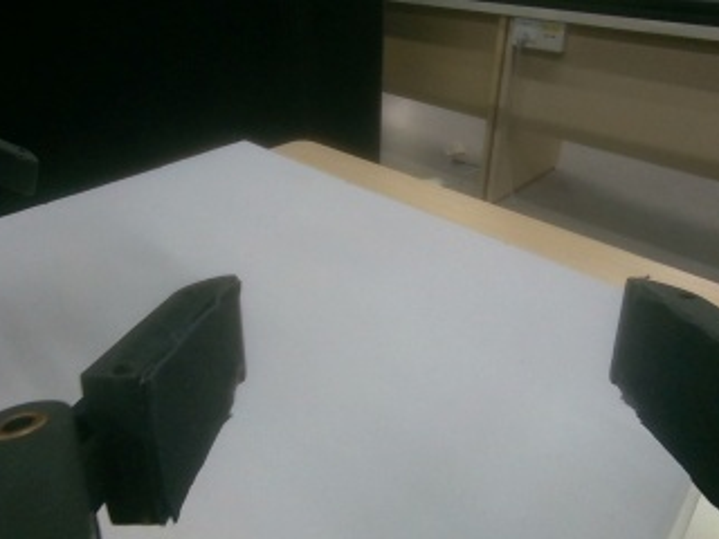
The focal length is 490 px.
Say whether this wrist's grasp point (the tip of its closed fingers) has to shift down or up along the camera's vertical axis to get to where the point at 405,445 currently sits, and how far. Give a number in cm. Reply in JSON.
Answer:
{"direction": "down", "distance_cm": 8.9}

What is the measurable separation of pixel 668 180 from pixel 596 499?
7.446 feet

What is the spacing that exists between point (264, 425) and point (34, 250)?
29.9 centimetres

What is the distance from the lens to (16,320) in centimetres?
36.1

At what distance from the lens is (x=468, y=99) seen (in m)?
1.761

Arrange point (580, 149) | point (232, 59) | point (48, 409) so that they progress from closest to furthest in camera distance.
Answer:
point (48, 409) < point (232, 59) < point (580, 149)

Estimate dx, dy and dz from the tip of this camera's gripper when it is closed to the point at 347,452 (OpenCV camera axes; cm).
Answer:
(-2.1, 9.1, 14.9)

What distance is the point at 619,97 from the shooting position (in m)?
1.417

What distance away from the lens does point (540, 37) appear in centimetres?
147.8

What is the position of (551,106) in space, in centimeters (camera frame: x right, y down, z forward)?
(63.1, -53.4, 156.8)

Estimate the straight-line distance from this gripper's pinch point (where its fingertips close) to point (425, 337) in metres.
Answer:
0.228

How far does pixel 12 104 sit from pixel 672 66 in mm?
1594

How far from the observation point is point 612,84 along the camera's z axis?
141.2 cm

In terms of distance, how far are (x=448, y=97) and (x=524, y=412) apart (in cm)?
171.6

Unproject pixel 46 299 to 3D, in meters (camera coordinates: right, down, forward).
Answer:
(-0.237, 0.023, 0.380)

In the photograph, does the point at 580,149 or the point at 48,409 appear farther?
the point at 580,149

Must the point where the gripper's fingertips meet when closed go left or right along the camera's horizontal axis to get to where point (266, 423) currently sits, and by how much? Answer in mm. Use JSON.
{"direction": "left", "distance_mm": 67}

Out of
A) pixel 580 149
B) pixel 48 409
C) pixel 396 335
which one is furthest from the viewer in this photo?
pixel 580 149

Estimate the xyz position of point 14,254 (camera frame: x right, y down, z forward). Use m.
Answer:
(-0.297, -0.013, 0.434)

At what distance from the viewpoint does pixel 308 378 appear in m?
0.307

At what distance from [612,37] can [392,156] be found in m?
1.141

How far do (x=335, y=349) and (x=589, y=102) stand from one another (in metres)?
1.485

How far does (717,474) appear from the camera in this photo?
0.071 meters

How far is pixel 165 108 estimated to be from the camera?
1295mm

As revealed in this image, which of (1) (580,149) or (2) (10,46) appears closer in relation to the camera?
(2) (10,46)

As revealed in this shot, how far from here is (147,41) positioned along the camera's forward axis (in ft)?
3.942

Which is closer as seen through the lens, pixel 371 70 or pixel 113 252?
pixel 113 252
